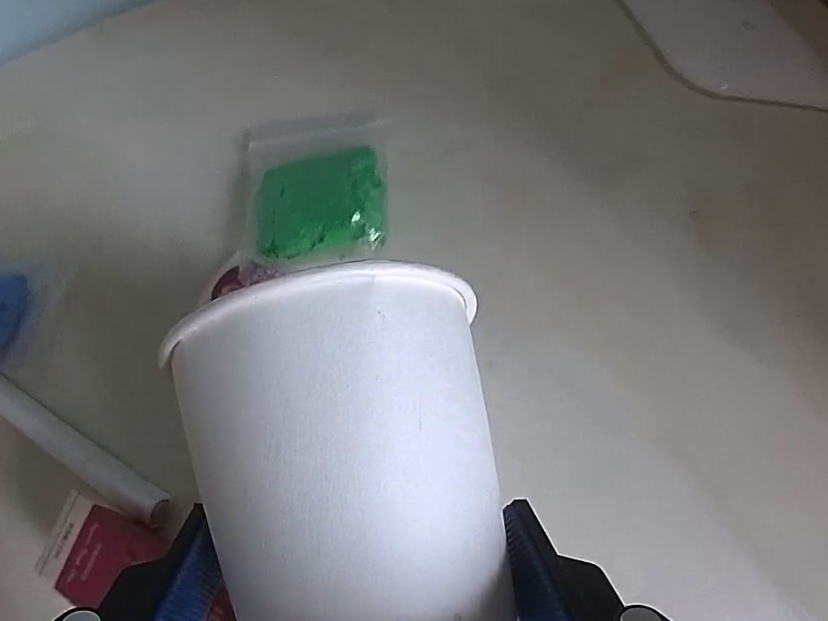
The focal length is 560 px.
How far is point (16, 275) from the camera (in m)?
0.204
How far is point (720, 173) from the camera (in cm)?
18.1
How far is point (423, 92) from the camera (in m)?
0.219
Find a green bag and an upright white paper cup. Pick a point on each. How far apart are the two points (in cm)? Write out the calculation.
Green bag: at (322, 199), depth ≈ 18.5 cm
Upright white paper cup: at (354, 503), depth ≈ 8.3 cm
Difference across the image ≈ 8.1 cm
Depth difference = 18.5 − 8.3 = 10.2 cm
Total distance = √(difference across the image² + depth difference²) = √(8.1² + 10.2²) = 13.0 cm
